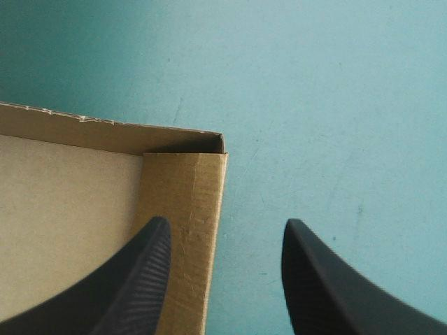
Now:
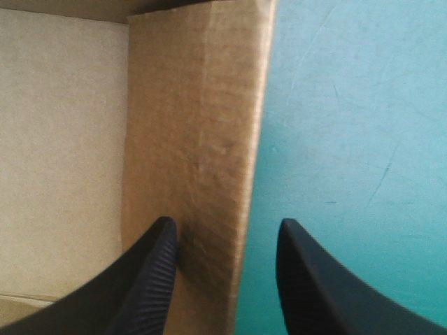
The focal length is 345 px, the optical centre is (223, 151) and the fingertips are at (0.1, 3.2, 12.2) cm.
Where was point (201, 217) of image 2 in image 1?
[189, 259]
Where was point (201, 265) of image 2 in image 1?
[188, 286]
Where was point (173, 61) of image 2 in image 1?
[175, 178]
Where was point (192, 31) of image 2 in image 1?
[188, 165]
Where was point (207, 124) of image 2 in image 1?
[194, 209]
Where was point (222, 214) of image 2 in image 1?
[201, 254]
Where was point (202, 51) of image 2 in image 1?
[193, 174]
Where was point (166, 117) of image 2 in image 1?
[168, 208]
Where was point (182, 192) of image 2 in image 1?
[178, 248]
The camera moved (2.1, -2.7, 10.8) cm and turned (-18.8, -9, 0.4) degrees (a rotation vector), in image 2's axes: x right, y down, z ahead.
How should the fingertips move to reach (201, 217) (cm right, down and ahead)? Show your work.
In image 1: (189, 259)
Lens distortion: small
Without the rotation = (189, 259) rotated by (18.8, 9, -0.4) degrees = (244, 142)
Disparity in y = 142 - 217 = -75 px
Pixels from centre = 142 - 151 = -9 px
Depth = (focal length * move down - pixels from centre * move ahead) / disparity = (345 * (-2.7) - (-9) * 10.8) / (-75) = (-931.5 - (-97.2)) / (-75) = -834.3 / (-75) = 11.1 cm
Right of the camera = (x - centre x) * depth / focal length = (201 - 223) * 11.1 / 345 = -0.7 cm
Down from the camera = (y - centre y) * depth / focal length = (217 - 151) * 11.1 / 345 = 2.1 cm
Offset = (right, down, depth) - fingertips = (-0.7, 2.1, 11.1) - (0.1, 3.2, 12.2) = (-0.8, -1.1, -1.1) cm
Would closing now pinch that exact spot? maybe
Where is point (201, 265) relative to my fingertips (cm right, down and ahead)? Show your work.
In image 1: (188, 286)
Lens distortion: small
Without the rotation = (188, 286) rotated by (18.8, 9, -0.4) degrees = (244, 166)
Disparity in y = 166 - 265 = -99 px
Pixels from centre = 166 - 151 = 15 px
Depth = (focal length * move down - pixels from centre * move ahead) / disparity = (345 * (-2.7) - 15 * 10.8) / (-99) = (-931.5 - 162) / (-99) = -1093.5 / (-99) = 11.0 cm
Right of the camera = (x - centre x) * depth / focal length = (201 - 223) * 11.0 / 345 = -0.7 cm
Down from the camera = (y - centre y) * depth / focal length = (265 - 151) * 11.0 / 345 = 3.6 cm
Offset = (right, down, depth) - fingertips = (-0.7, 3.6, 11.0) - (0.1, 3.2, 12.2) = (-0.8, 0.4, -1.2) cm
Would closing now pinch that exact spot? yes
